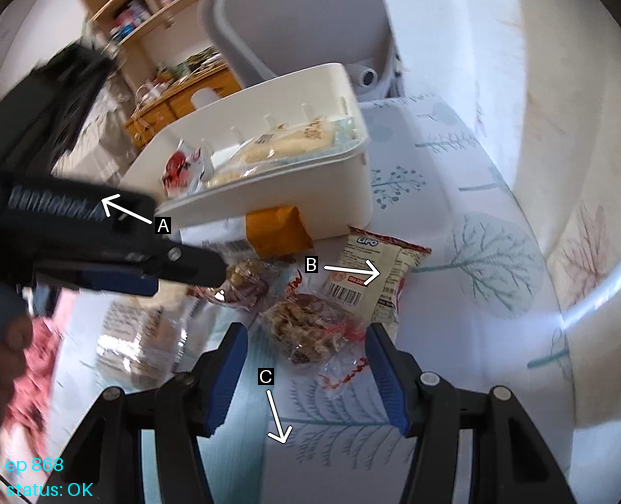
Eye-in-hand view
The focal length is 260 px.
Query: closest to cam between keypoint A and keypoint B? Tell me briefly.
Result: That would be keypoint A.
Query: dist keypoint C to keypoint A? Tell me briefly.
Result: The distance is about 177 mm.
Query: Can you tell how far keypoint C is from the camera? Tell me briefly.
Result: It's roughly 147 mm from the lens.
